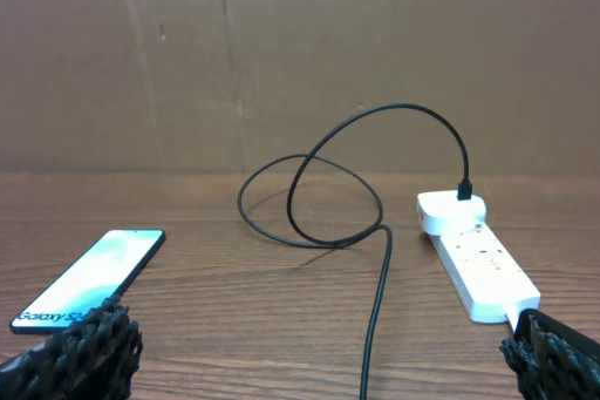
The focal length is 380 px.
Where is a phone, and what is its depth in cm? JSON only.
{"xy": [89, 279], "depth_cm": 38.4}
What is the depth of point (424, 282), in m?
0.38
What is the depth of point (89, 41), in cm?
56.8
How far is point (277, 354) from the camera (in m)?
0.31
